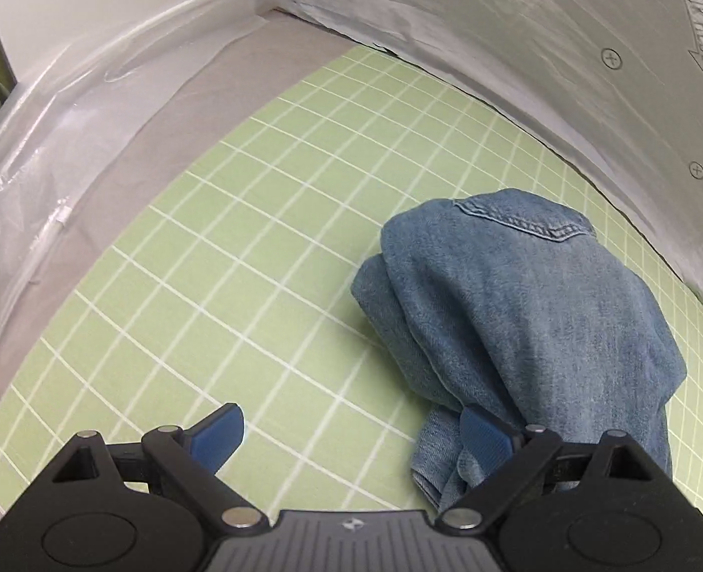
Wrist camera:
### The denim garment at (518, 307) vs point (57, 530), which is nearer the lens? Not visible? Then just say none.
point (57, 530)

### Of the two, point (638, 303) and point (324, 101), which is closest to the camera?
point (638, 303)

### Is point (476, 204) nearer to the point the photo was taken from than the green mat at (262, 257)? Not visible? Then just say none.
yep

